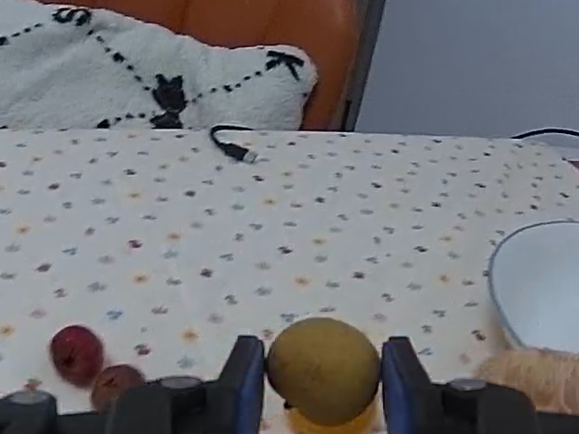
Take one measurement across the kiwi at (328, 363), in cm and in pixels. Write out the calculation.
True span: about 2.3 cm
Opposite edges: (290, 405), (359, 331)
Apparent span = sqrt((359 - 290)^2 + (405 - 331)^2) = 101 px
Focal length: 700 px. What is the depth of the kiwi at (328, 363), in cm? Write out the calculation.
Depth = focal length * true span / apparent span = 700 * 2.3 / 101 = 15.9 cm
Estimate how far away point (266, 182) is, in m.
0.493
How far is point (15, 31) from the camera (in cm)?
78.7
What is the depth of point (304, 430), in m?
0.283
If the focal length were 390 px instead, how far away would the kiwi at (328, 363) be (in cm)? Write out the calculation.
Depth = focal length * true span / apparent span = 390 * 2.3 / 101 = 8.9 cm
